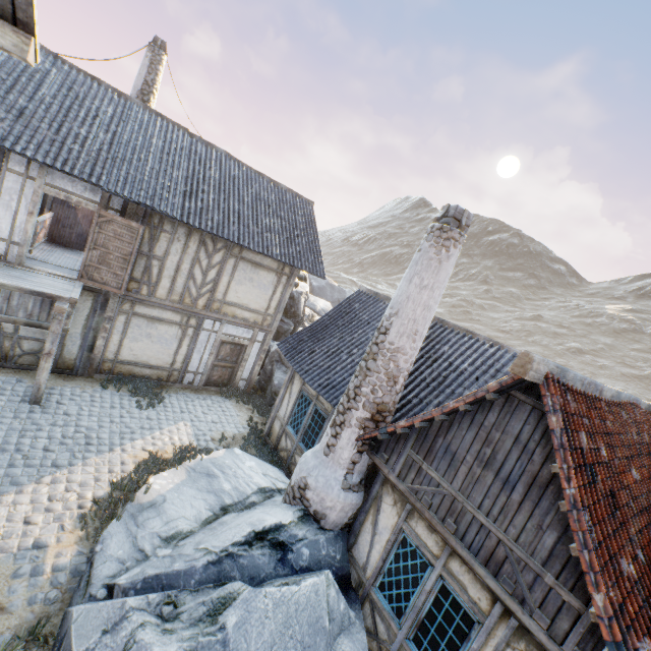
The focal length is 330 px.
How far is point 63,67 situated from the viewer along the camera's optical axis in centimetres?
978

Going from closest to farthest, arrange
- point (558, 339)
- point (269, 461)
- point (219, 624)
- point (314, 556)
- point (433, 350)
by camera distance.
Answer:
point (219, 624)
point (314, 556)
point (433, 350)
point (269, 461)
point (558, 339)

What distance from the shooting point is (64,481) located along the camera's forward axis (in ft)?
22.3

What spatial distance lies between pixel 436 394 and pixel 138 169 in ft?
34.4

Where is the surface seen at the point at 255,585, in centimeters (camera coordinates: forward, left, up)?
(515, 110, -411)

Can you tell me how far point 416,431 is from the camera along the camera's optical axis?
227 inches

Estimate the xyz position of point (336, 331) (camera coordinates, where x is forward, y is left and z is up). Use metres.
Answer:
(10.79, -0.35, -0.19)

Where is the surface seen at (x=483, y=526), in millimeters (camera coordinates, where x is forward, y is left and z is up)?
(4629, -2249, -2857)

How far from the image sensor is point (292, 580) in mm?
5316

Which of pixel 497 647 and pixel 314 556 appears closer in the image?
pixel 497 647

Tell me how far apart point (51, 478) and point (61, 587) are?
2.45 metres

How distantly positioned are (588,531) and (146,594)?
18.6 ft

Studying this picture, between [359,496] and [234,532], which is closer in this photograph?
[234,532]

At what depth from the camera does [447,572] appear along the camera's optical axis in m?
5.00

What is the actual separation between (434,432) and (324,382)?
397 cm

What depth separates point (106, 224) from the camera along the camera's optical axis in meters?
9.35

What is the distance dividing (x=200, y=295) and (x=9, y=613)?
28.4ft

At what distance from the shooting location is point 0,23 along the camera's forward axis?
3.42 meters

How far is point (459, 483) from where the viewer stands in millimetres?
5027

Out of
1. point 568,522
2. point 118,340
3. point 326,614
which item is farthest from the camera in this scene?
point 118,340

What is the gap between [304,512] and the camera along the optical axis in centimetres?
655

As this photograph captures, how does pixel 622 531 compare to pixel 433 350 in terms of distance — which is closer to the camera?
pixel 622 531

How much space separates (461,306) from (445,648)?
69.0m
